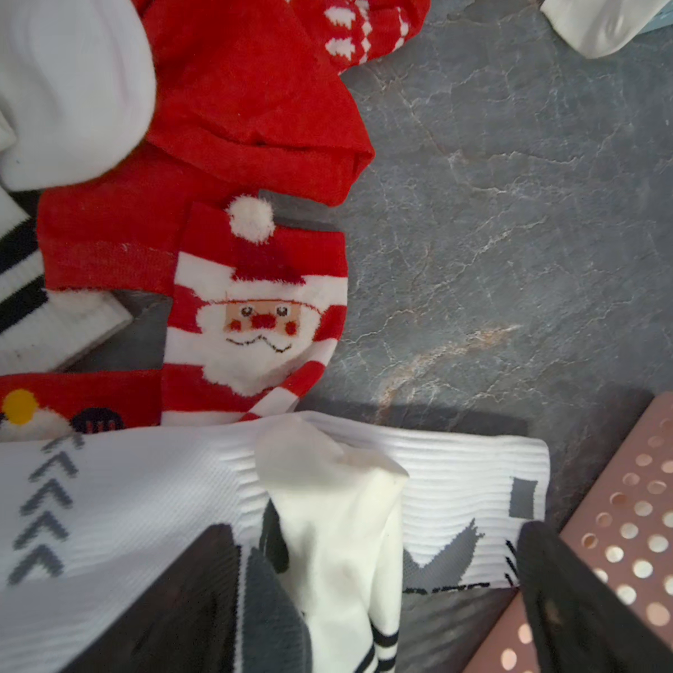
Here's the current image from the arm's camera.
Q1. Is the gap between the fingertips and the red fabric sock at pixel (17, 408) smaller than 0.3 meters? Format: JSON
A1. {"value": true}

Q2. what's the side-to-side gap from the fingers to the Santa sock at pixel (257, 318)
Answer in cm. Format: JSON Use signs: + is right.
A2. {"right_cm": -5.0}

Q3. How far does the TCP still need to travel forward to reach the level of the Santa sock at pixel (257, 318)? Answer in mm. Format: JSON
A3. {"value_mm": 92}

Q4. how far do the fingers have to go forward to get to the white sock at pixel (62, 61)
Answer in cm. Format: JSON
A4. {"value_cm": 8.6}

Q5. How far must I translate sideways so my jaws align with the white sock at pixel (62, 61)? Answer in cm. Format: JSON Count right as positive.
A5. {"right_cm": -10.0}

